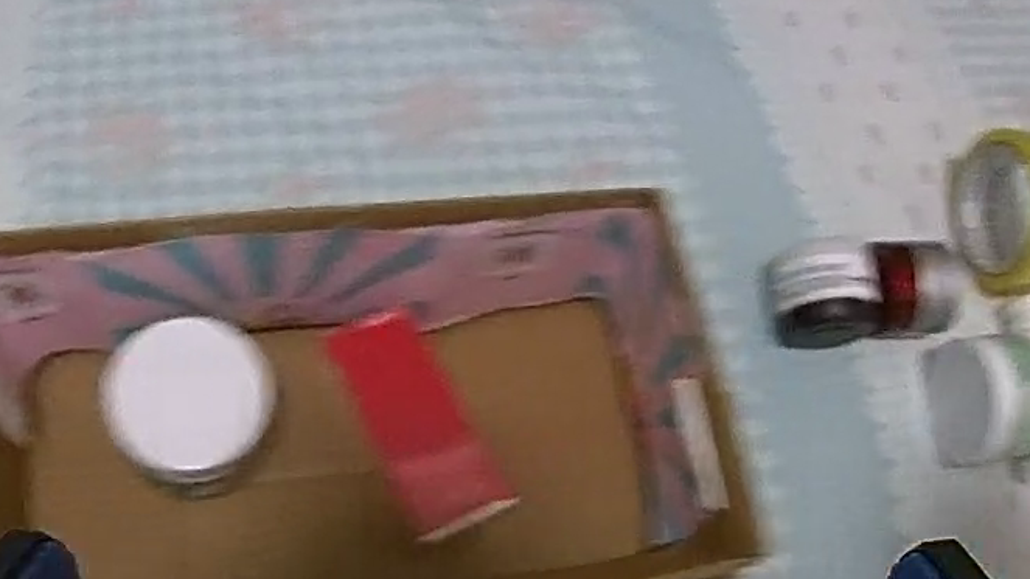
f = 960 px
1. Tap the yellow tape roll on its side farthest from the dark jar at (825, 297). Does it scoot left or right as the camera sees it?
left
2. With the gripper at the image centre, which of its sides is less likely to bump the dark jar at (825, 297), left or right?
left
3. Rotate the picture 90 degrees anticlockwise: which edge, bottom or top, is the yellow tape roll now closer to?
top
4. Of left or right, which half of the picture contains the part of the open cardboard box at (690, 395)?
right
